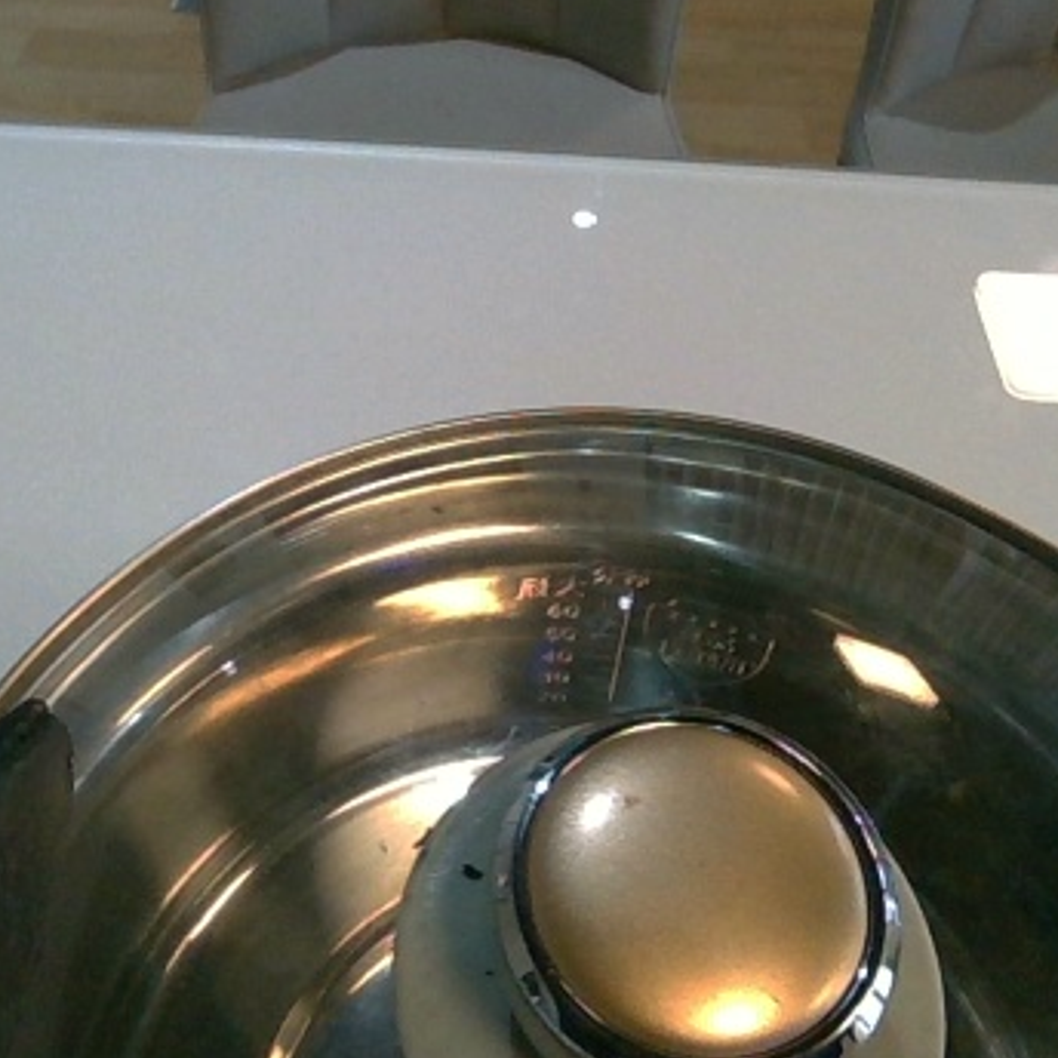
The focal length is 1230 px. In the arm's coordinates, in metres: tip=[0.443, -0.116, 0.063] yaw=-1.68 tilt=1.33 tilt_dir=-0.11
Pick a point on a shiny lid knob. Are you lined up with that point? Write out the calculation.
Shiny lid knob: at (705, 905)
Spot straight below the gripper: (527, 953)
Gap right in the image ≈ 0.019 m
Gap up in the image ≈ 0.005 m
Image right, in the arm's axes = (cos(yaw), sin(yaw)) = (cos(-1.68), sin(-1.68)) = (-0.109, -0.994)
Image up, in the arm's axes = (-sin(yaw), cos(yaw)) = (0.994, -0.109)
Move = gap right · image right + gap up · image up = 0.019 · (-0.109, -0.994) + 0.005 · (0.994, -0.109) = (0.003, -0.019) m
Goal = tip + move = (0.443, -0.116) + (0.003, -0.019) = (0.446, -0.135) m
Distance to move = √(0.003² + (-0.019)²) = 0.019 m
Lined up (within 0.02 m)? 0.019 < 0.02, so yes
